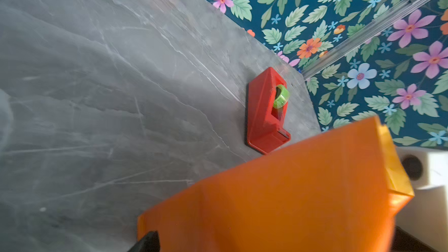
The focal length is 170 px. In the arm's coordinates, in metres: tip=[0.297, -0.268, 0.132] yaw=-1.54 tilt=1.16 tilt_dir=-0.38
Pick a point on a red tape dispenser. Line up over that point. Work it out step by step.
Red tape dispenser: pixel (268, 96)
Where the gripper would land: (156, 244)
Error right in the image ≈ 0.133 m
Error up in the image ≈ 0.228 m
Image right, in the arm's axes = (cos(yaw), sin(yaw)) = (cos(-1.54), sin(-1.54)) = (0.031, -1.000)
Image up, in the arm's axes = (-sin(yaw), cos(yaw)) = (1.000, 0.031)
Move = error right × image right + error up × image up = 0.133 × (0.031, -1.000) + 0.228 × (1.000, 0.031) = (0.232, -0.126) m
Target = tip + move = (0.297, -0.268) + (0.232, -0.126) = (0.529, -0.394) m
Distance to move = √(0.232² + (-0.126)²) = 0.264 m
Already lined up (within 0.02 m)? 0.264 ≥ 0.02, so no
